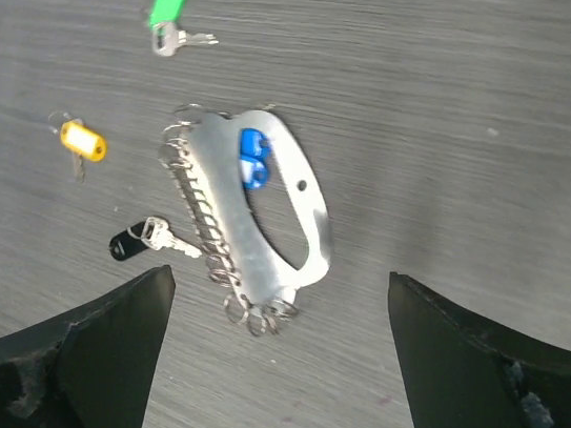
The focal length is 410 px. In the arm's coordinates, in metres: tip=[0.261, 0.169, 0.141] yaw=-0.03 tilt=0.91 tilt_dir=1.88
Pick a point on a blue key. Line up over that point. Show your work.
Blue key: pixel (255, 171)
Going straight down, the gripper lands at: (358, 254)
Offset right in the image: about -0.071 m
Offset up in the image: about 0.055 m
Image right, in the arm's axes = (cos(yaw), sin(yaw)) = (cos(-0.03), sin(-0.03)) = (1.000, -0.030)
Image up, in the arm's axes = (-sin(yaw), cos(yaw)) = (0.030, 1.000)
Move = offset right * image right + offset up * image up = -0.071 * (1.000, -0.030) + 0.055 * (0.030, 1.000) = (-0.069, 0.057) m
New position = tip + move = (0.261, 0.169) + (-0.069, 0.057) = (0.192, 0.226) m
Length of the move = sqrt((-0.069)^2 + 0.057^2) = 0.089 m
Already lined up (within 0.02 m)? 0.089 >= 0.02, so no
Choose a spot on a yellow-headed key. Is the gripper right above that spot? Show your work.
Yellow-headed key: pixel (84, 142)
Going straight down, the gripper lands at: (358, 254)
Offset right in the image: about -0.225 m
Offset up in the image: about 0.083 m
Image right, in the arm's axes = (cos(yaw), sin(yaw)) = (cos(-0.03), sin(-0.03)) = (1.000, -0.030)
Image up, in the arm's axes = (-sin(yaw), cos(yaw)) = (0.030, 1.000)
Move = offset right * image right + offset up * image up = -0.225 * (1.000, -0.030) + 0.083 * (0.030, 1.000) = (-0.223, 0.090) m
New position = tip + move = (0.261, 0.169) + (-0.223, 0.090) = (0.038, 0.259) m
Length of the move = sqrt((-0.223)^2 + 0.090^2) = 0.240 m
Lined up (within 0.02 m)? 0.240 >= 0.02, so no
